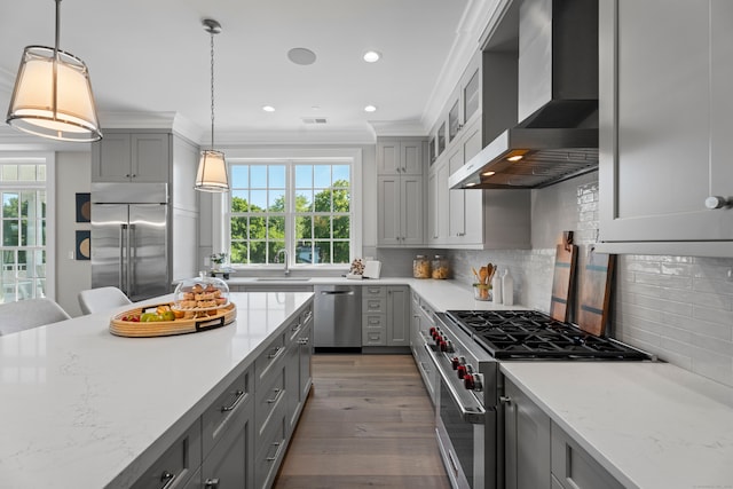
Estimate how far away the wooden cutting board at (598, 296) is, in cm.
174.4
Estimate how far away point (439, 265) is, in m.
4.660
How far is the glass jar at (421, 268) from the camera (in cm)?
477.5
